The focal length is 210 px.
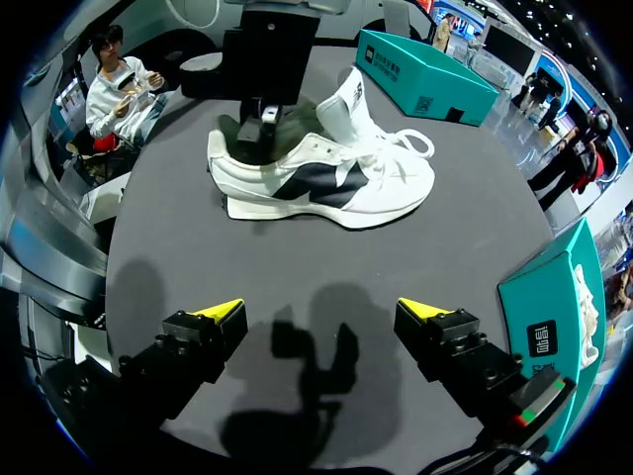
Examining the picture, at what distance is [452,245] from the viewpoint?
0.26 meters

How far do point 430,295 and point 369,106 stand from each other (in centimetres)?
40.3

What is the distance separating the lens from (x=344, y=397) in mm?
171

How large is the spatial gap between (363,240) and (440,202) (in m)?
0.15

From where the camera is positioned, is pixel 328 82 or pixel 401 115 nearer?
pixel 401 115

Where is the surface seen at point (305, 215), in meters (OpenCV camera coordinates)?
(-0.020, -0.016, 0.270)

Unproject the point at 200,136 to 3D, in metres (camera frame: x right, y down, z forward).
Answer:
(-0.239, -0.182, 0.337)

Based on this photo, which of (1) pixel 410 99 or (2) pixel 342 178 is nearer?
(2) pixel 342 178

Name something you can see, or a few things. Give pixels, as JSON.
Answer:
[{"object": "insole", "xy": [232, 133]}]

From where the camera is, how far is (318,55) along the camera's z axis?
58.4 cm

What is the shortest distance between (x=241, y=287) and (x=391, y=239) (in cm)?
19.3

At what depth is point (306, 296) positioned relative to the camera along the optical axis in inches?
8.79

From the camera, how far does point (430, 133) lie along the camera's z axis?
384 millimetres

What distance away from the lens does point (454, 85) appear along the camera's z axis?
0.32 metres

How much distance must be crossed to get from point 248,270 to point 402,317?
18.5 cm

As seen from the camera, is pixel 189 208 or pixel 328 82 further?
pixel 328 82

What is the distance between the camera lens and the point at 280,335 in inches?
7.90

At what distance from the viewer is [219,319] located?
0.08 m
